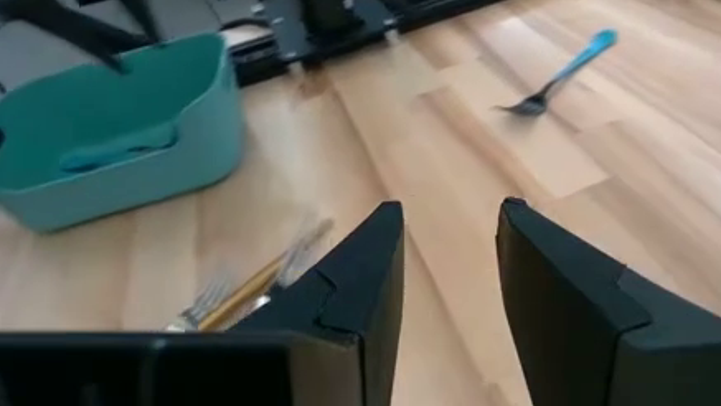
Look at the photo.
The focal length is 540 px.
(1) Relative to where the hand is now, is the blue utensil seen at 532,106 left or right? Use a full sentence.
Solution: Relative to the end effector, the blue utensil seen at 532,106 falls on the right.
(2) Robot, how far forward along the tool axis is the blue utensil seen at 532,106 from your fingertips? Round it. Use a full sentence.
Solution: In the pointing direction, the distance still to close between the jaws and the blue utensil seen at 532,106 is 31 cm.
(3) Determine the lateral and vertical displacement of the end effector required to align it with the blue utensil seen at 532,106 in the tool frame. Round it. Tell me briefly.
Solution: Move the gripper 9 cm right and 8 cm down.
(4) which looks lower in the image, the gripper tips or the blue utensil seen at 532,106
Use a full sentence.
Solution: In the image, the gripper tips appear lower than the blue utensil seen at 532,106.
